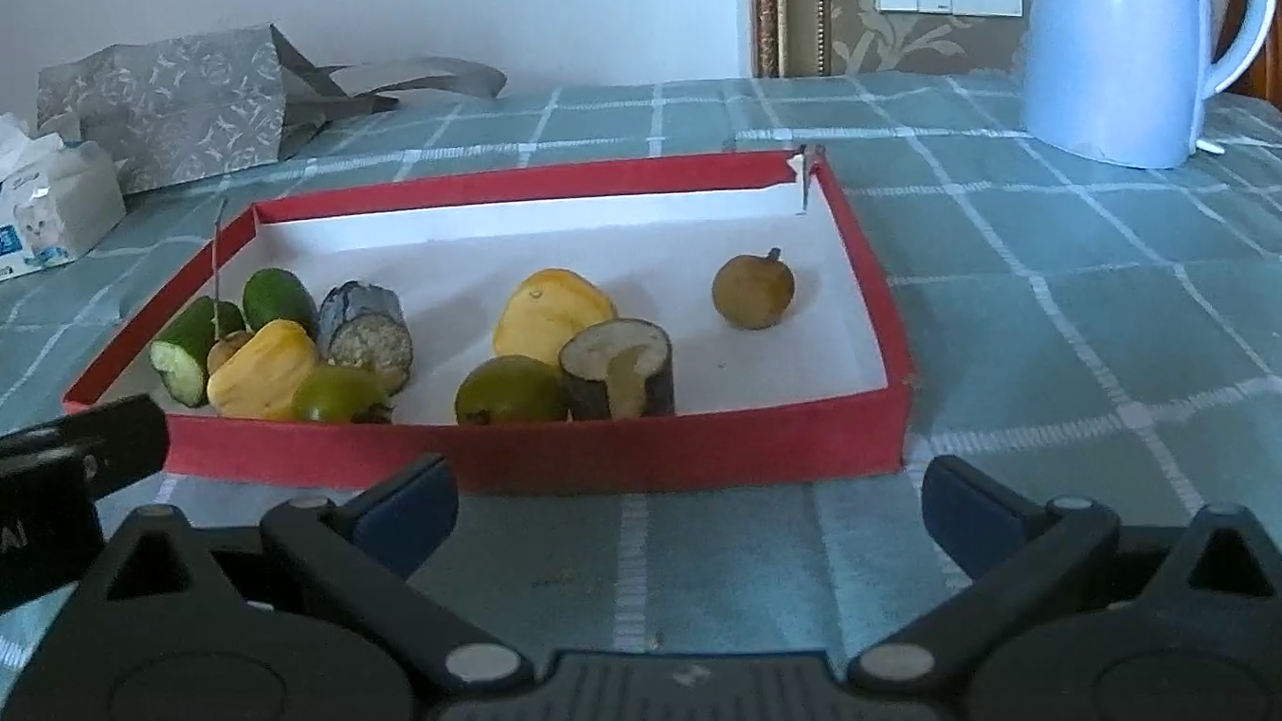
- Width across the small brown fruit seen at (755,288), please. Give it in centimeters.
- 3.2 centimeters
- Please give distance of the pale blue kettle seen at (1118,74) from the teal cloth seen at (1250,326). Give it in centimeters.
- 24.1 centimeters
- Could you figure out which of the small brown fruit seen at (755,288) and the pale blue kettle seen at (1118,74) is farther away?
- the pale blue kettle
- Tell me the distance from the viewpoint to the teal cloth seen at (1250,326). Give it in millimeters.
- 260 millimeters
